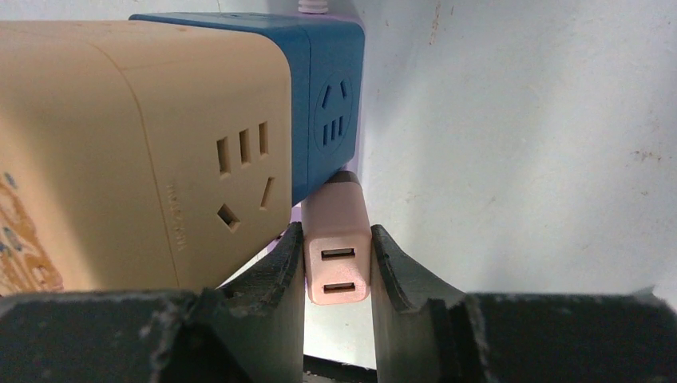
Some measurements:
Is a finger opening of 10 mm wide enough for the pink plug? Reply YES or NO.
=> NO.
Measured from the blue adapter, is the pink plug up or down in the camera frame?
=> down
